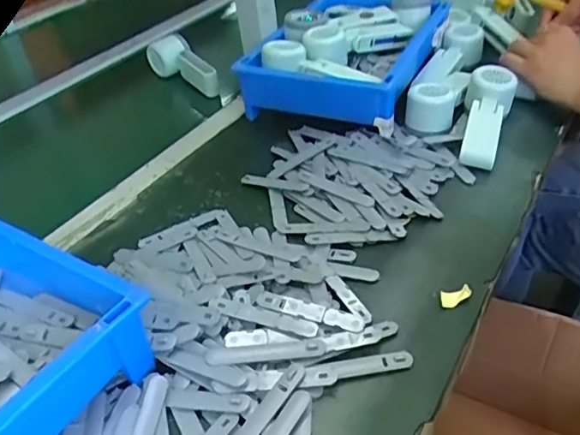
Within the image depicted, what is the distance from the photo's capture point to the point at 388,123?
0.669m

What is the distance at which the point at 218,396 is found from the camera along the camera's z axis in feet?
1.391

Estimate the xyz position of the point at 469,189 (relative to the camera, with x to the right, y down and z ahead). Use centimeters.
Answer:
(20.1, -3.1, 60.8)

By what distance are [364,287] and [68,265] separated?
0.254 m

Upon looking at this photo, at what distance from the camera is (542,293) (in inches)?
38.06

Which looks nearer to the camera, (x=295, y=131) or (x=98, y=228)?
(x=98, y=228)

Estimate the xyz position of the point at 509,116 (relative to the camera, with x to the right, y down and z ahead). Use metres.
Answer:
(0.295, -0.137, 0.730)

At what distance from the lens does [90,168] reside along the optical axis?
136.1 cm

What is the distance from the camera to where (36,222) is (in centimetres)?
138.7

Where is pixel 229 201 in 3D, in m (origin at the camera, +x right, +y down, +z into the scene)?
(-0.069, -0.018, 0.627)

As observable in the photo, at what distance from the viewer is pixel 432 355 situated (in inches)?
17.46

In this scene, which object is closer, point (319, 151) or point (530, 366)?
point (319, 151)

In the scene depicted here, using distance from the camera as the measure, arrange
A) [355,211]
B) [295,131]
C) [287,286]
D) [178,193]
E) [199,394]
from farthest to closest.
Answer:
[295,131], [178,193], [355,211], [287,286], [199,394]

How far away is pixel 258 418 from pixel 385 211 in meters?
0.254

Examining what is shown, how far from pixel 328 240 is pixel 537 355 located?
1.333 feet

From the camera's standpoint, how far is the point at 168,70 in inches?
35.12

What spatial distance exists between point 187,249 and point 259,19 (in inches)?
14.49

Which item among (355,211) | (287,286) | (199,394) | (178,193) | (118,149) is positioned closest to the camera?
(199,394)

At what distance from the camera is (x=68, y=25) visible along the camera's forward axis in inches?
51.75

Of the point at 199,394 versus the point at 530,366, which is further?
the point at 530,366

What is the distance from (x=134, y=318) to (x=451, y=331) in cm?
25.8

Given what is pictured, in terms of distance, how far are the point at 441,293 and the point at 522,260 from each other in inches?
19.96

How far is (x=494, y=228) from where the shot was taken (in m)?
0.559
